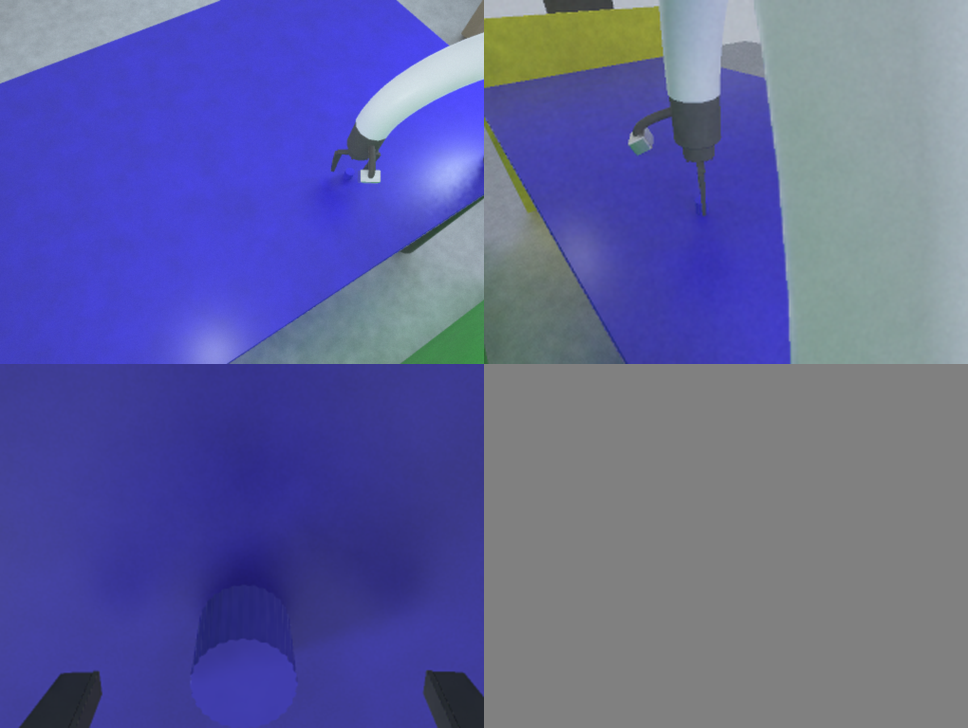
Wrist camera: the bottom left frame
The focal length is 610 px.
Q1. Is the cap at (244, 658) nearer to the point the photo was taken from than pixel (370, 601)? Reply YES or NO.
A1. YES

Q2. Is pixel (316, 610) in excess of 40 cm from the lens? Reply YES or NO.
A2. NO

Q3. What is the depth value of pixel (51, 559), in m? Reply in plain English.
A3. The z-distance from the camera to pixel (51, 559) is 0.147 m.

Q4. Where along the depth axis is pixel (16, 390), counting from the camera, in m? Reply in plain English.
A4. In camera coordinates, pixel (16, 390) has a depth of 0.133 m.

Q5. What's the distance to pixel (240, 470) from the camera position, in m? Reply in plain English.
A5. Pixel (240, 470) lies at roughly 0.138 m from the camera.

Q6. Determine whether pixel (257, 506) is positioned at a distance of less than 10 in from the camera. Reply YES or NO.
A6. YES

